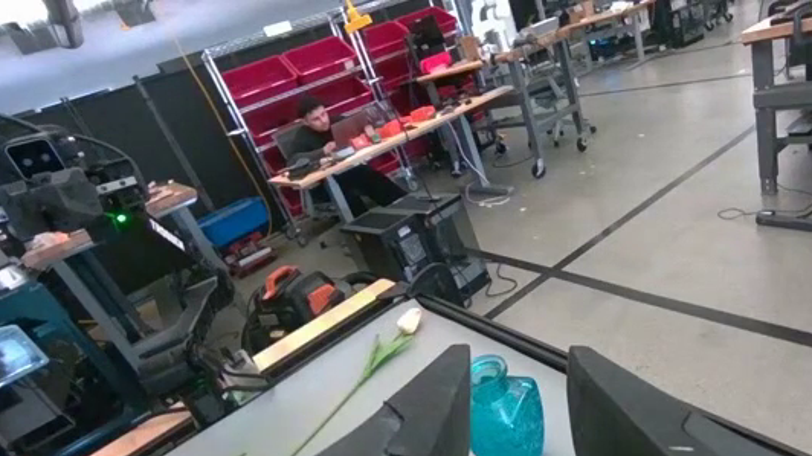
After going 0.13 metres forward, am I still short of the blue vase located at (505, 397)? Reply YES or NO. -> YES.
